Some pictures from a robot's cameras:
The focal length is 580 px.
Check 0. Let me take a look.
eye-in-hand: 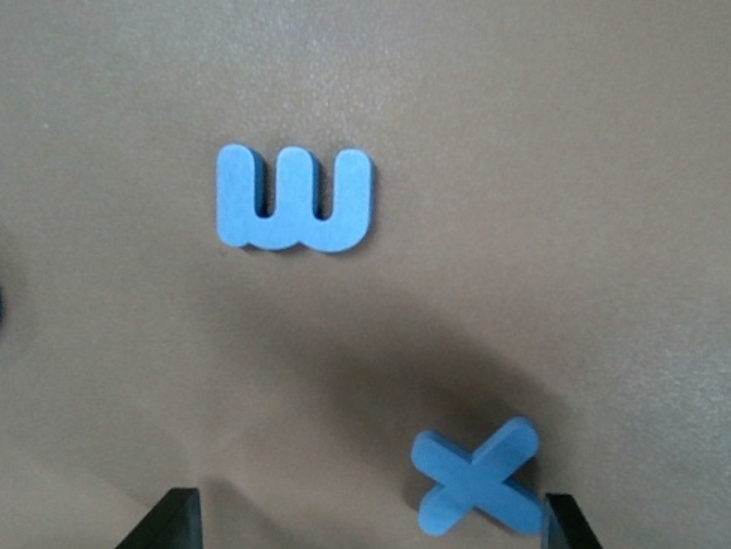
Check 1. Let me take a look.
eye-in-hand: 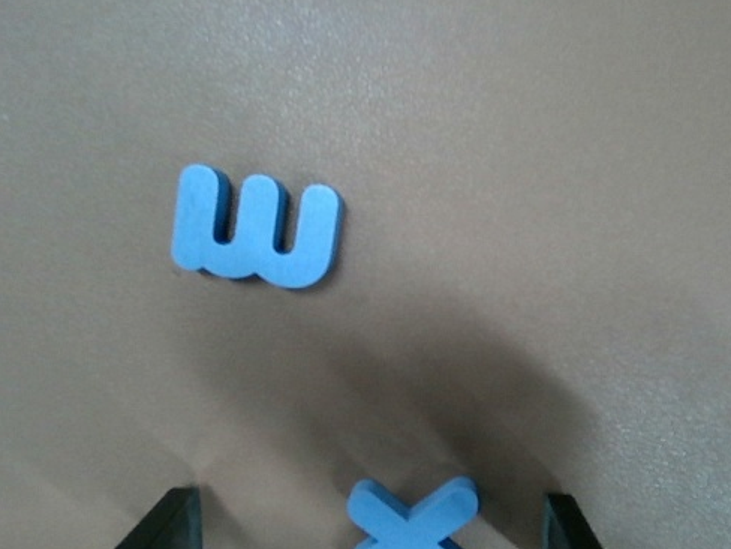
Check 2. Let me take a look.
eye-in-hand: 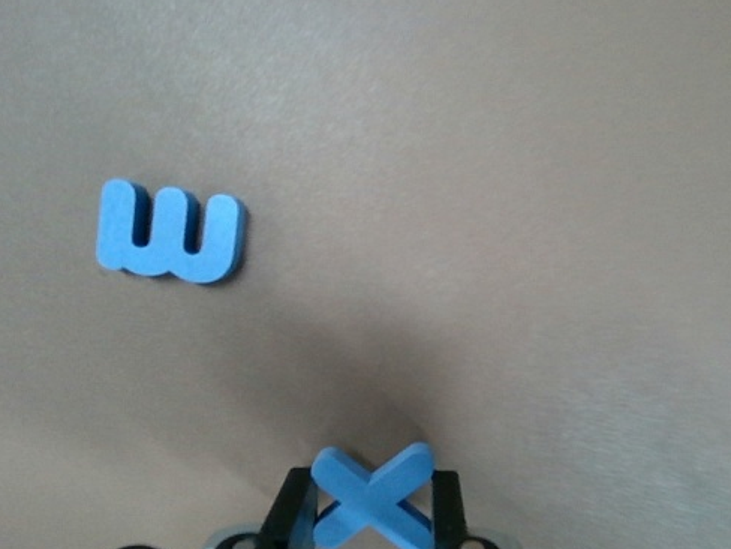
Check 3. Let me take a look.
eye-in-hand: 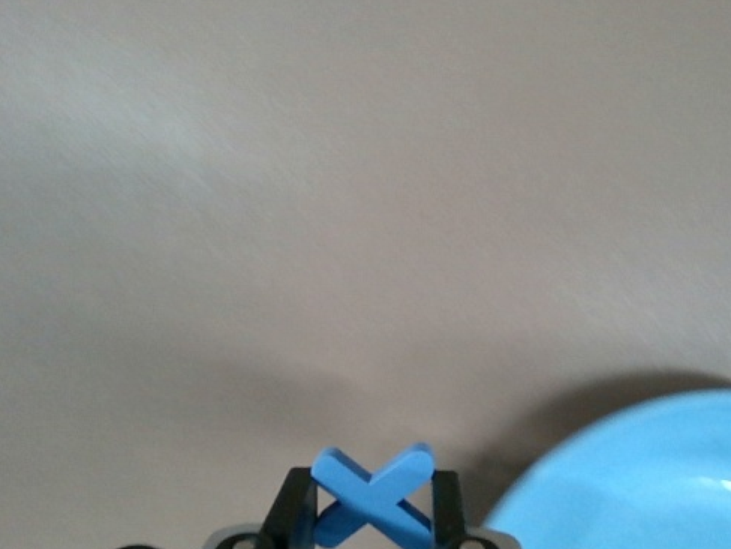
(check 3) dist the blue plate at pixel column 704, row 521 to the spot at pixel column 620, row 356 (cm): 7.1
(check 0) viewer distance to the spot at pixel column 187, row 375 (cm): 15.5
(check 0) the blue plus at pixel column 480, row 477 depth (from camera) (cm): 14.2
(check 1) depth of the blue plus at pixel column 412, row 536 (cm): 13.8
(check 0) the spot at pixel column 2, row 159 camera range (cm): 15.4
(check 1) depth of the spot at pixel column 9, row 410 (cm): 15.2
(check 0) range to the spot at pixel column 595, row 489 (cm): 14.6
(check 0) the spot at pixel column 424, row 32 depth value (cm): 14.0
